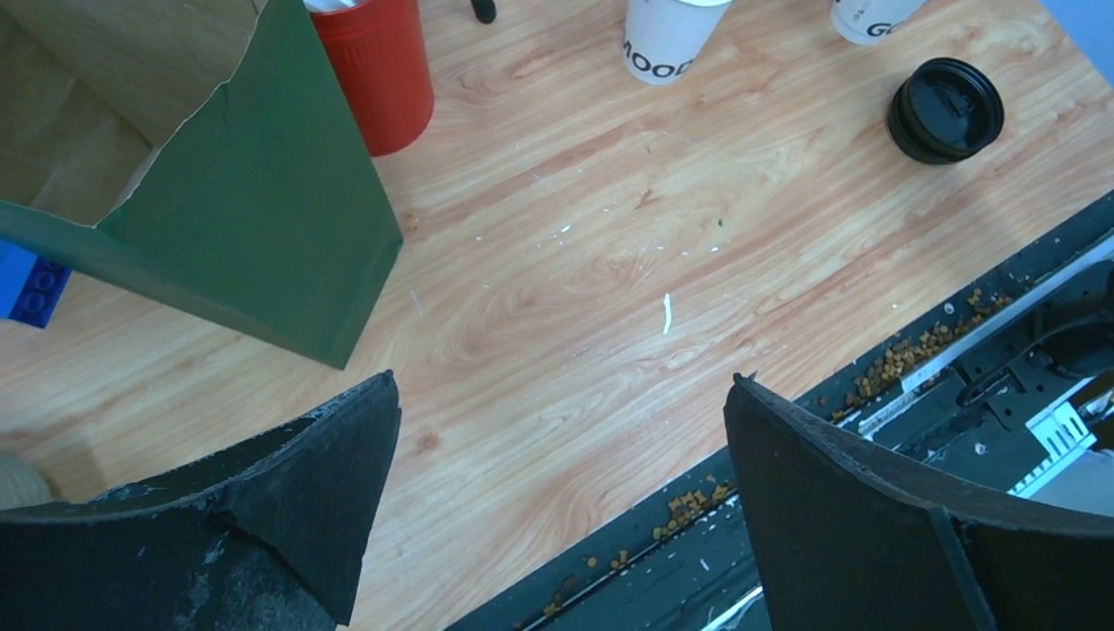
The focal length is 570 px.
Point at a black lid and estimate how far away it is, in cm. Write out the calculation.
Pixel: (945, 118)
Edges: (906, 153), (984, 75)
Apparent size = √((984 − 906)² + (153 − 75)²) = 110 px
True size ≈ 9.5 cm
Distance from the camera = focal length × true size / apparent size = 570 × 9.5 / 110 = 49.2 cm
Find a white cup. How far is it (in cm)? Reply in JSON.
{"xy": [660, 45], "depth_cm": 45.7}
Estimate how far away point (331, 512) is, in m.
0.10
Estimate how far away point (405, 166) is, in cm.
46.1
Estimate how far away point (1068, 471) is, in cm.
46.4
